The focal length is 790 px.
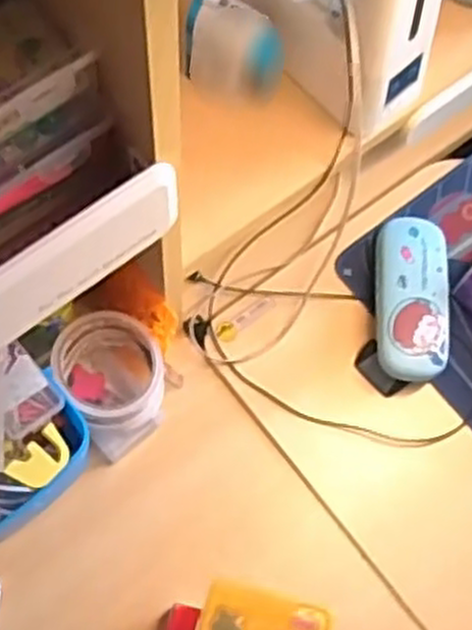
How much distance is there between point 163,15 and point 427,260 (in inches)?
16.80

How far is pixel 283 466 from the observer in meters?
0.707

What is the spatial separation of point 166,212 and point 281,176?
209 mm

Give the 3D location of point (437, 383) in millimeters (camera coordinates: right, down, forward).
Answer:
(187, 66, 740)

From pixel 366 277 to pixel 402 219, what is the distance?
0.061m

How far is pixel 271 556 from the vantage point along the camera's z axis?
68.2 centimetres

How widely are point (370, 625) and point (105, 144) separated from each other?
0.443 meters

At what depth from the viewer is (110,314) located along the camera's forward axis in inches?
27.22

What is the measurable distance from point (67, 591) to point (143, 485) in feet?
0.373

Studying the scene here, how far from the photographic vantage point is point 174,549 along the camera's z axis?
2.240ft

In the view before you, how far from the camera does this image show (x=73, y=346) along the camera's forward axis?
2.235ft

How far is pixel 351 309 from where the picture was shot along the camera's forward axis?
754 mm

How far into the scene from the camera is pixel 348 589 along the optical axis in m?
0.666

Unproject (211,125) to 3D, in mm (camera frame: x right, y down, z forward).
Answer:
(-20, -149, 686)

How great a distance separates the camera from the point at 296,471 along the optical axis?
0.705m

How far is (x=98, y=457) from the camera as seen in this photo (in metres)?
0.693

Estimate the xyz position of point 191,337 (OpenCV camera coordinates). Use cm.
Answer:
(-4.1, 2.4, 73.9)

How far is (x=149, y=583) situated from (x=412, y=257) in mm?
376
